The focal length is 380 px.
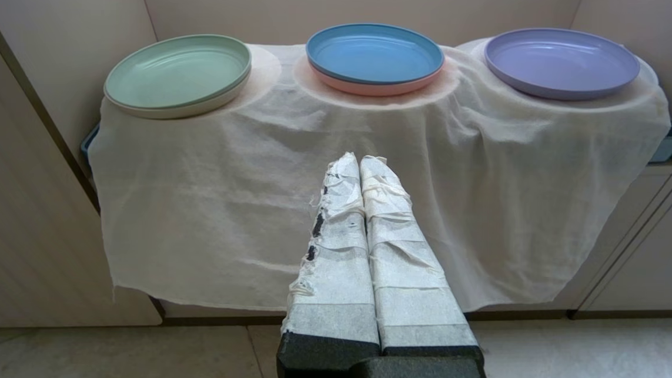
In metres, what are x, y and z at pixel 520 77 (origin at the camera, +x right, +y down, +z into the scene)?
(0.254, -0.154, 0.534)

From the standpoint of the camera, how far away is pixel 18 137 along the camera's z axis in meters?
0.439

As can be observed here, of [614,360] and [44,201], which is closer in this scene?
[44,201]

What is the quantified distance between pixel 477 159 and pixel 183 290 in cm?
41.6

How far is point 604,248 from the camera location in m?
0.613

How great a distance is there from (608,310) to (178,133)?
827mm

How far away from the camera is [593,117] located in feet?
1.531

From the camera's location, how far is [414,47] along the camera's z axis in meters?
0.576

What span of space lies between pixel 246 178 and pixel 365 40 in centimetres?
30.1

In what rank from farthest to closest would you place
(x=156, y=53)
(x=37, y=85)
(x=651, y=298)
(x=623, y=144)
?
(x=651, y=298) > (x=156, y=53) > (x=623, y=144) > (x=37, y=85)

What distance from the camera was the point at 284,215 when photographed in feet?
1.512

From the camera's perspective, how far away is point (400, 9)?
0.707 meters

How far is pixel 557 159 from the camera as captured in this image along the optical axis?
48.4 centimetres

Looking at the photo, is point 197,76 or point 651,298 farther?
point 651,298

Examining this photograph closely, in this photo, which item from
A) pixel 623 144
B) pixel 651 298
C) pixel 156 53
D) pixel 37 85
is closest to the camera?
pixel 37 85

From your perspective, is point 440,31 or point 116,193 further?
point 440,31

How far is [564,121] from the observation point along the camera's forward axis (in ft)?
1.543

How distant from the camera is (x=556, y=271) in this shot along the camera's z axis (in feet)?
1.873

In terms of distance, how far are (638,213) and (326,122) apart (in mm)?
474

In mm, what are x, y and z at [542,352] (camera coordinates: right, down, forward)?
(390, 308, 722)

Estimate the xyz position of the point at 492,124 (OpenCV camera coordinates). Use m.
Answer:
(0.198, -0.081, 0.490)

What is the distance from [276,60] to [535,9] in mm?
497

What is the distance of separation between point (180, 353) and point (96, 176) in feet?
1.373
